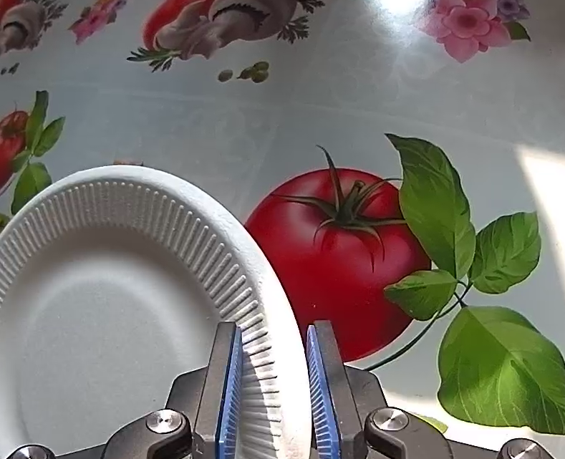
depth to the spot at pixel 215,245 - 0.14 m
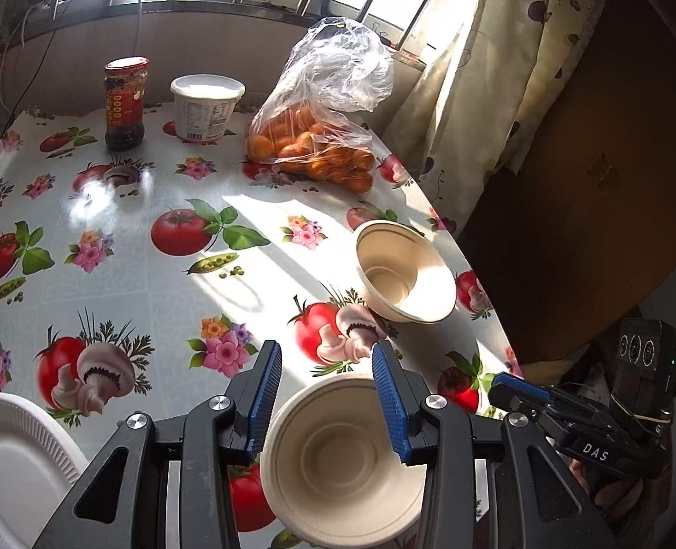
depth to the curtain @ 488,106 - 0.45 m
